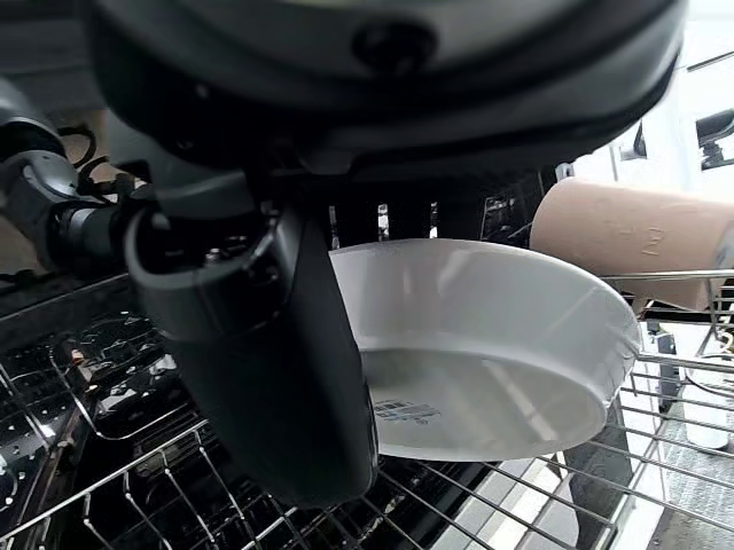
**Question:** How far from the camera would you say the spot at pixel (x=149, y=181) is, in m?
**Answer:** The spot at pixel (x=149, y=181) sits about 0.061m away.

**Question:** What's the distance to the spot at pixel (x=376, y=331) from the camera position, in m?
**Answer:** Estimated at 0.096m.

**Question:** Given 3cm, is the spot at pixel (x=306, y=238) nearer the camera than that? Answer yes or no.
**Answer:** no

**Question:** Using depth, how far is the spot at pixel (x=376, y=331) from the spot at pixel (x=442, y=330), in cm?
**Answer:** Looks like 1.8cm.

